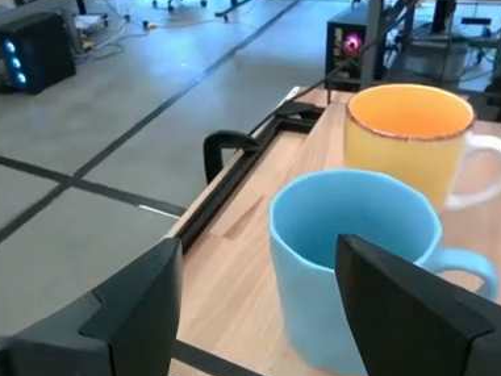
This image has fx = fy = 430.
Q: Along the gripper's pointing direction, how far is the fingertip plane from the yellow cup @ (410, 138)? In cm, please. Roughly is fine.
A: around 17 cm
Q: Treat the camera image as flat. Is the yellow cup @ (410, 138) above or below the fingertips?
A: above
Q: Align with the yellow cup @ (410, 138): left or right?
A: right
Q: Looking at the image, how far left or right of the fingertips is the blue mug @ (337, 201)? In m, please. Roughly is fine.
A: right 0.06 m
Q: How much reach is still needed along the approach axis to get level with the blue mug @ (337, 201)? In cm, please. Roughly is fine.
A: around 14 cm
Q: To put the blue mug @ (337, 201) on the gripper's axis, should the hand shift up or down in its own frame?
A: down
